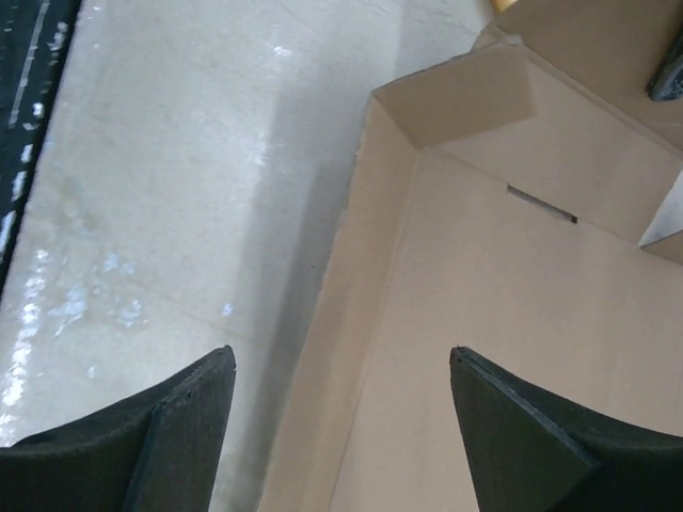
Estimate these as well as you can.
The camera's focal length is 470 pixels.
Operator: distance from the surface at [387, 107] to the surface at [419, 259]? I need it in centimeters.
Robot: Around 8.4 centimeters
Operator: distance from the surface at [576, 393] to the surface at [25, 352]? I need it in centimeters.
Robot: Around 30.7 centimeters
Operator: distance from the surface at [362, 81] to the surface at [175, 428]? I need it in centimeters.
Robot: Around 21.5 centimeters
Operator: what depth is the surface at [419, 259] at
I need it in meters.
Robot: Around 0.250 meters
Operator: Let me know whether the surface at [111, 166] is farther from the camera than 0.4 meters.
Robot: Nope
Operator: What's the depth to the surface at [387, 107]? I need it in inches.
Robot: Around 8.1 inches
